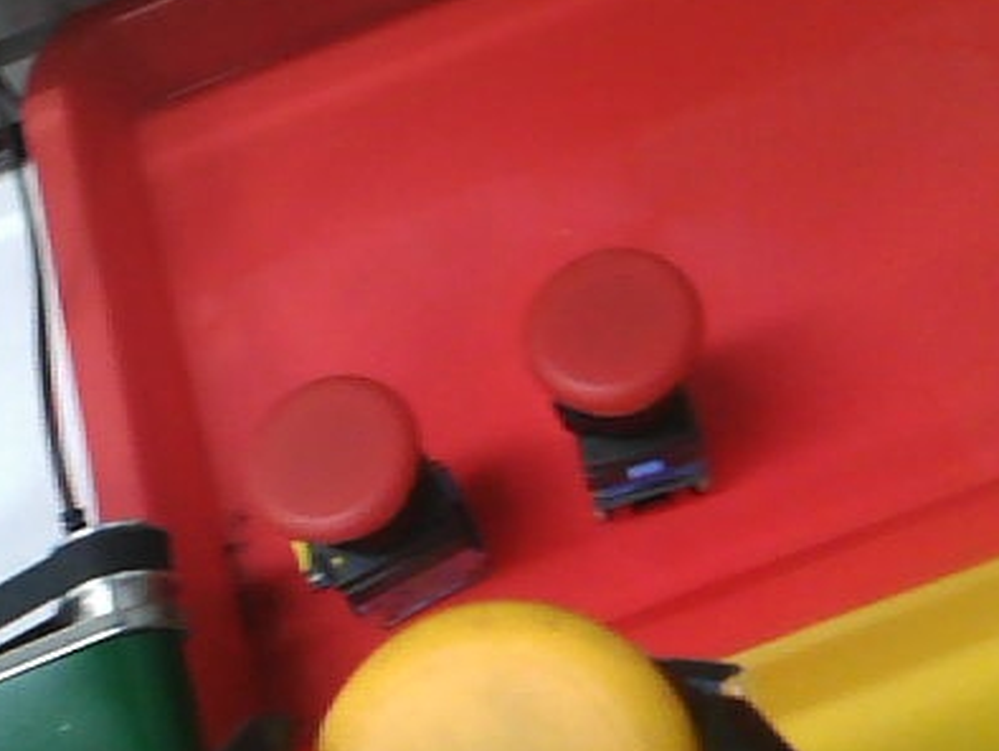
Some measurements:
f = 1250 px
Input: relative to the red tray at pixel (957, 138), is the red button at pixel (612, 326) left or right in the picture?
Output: left
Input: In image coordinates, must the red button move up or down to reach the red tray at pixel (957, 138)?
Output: up
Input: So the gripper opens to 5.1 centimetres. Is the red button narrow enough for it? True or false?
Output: True
